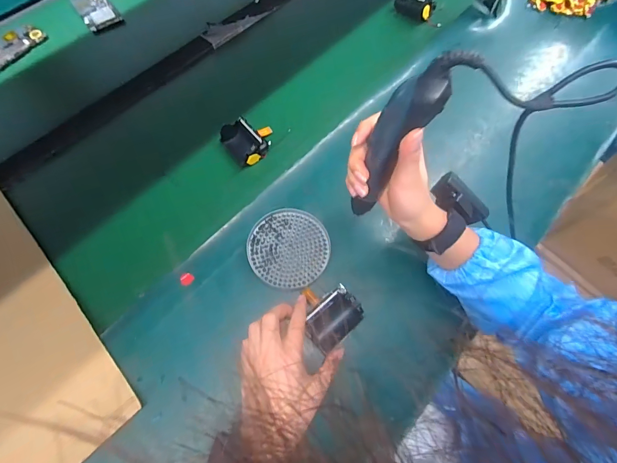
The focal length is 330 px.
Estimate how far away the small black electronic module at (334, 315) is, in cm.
41.9
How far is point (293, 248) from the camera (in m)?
0.47
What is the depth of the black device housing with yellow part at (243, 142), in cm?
53.7
